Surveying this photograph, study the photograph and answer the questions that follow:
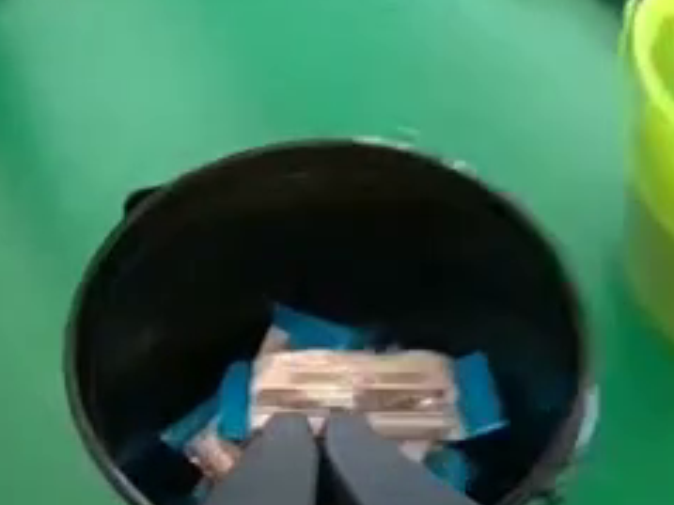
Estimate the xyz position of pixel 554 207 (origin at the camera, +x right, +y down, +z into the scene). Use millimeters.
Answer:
(98, -20, 438)

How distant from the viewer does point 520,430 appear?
0.993ft

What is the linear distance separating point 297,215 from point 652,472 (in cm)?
16.7

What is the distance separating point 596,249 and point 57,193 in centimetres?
25.9

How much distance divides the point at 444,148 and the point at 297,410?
0.198 metres

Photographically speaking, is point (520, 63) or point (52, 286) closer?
point (52, 286)

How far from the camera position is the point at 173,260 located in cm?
30.6

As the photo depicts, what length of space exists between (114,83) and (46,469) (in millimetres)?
233

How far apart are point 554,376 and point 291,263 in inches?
4.10

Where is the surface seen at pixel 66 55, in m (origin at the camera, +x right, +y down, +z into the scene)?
(-0.157, -0.114, 0.521)

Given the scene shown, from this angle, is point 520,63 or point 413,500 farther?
point 520,63

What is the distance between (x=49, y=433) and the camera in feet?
1.210

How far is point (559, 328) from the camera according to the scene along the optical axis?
274 millimetres

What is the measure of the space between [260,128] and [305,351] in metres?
0.186

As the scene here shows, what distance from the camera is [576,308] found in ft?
0.848

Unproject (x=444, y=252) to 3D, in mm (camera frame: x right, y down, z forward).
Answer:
(35, 1, 319)

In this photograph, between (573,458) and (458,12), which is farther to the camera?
(458,12)

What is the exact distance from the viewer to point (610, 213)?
0.434 meters

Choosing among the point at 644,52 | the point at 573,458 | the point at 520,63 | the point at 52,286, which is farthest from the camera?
the point at 520,63

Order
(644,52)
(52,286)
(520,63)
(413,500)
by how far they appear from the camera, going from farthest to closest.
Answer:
(520,63) > (52,286) > (644,52) > (413,500)

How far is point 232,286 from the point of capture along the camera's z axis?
1.092ft

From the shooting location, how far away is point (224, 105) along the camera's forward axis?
1.603ft

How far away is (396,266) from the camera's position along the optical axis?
33.3 centimetres
